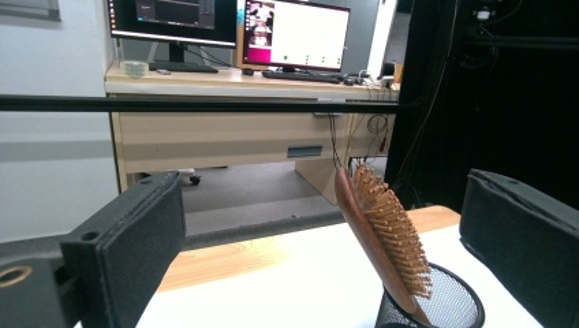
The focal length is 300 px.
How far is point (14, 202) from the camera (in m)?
1.129
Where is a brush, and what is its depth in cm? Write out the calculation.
Position in the image: (377, 217)
Opposite edges: (367, 255), (414, 228)
Span in the image = √((414 - 367)² + (255 - 228)²) = 54 px
Actual span ≈ 4.2 cm
Distance from the camera = focal length × actual span / span in the image = 300 × 4.2 / 54 = 23.3 cm
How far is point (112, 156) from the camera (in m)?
1.206
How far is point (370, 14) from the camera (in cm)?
473.4
